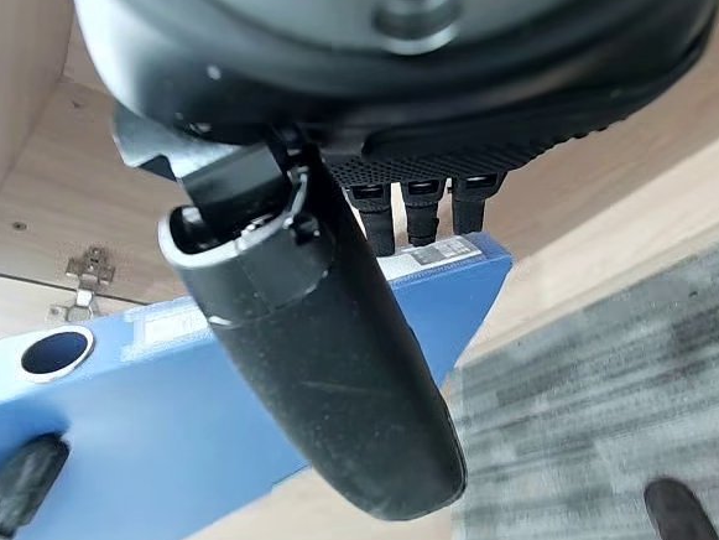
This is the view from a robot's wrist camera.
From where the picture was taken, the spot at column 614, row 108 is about 58 mm away.
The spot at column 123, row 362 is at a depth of 172 mm.
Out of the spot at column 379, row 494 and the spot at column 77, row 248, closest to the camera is the spot at column 379, row 494.
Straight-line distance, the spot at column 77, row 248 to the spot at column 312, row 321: 533 mm.
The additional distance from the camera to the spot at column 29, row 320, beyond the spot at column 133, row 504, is 186 mm.
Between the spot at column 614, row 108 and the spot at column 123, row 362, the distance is 198 mm.
